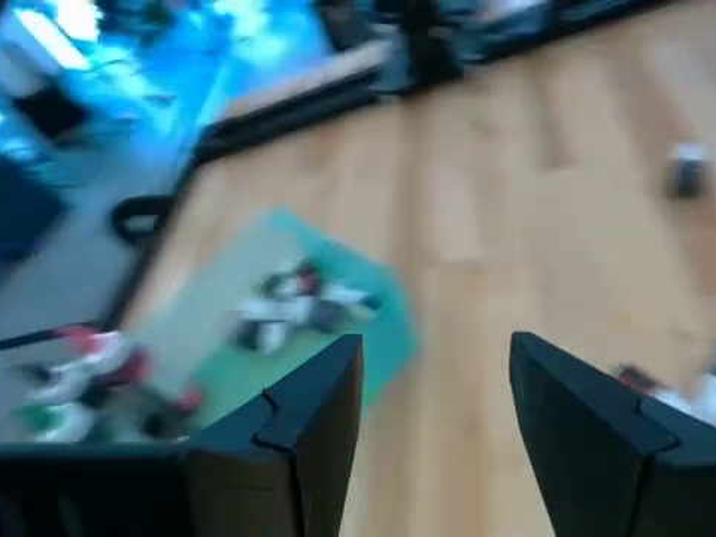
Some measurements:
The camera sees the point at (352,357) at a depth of 92 millimetres.
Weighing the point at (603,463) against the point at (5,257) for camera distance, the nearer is the point at (603,463).
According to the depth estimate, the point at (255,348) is 424 millimetres from the camera.
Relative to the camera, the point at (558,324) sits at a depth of 313 millimetres.
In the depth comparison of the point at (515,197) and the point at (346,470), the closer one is the point at (346,470).
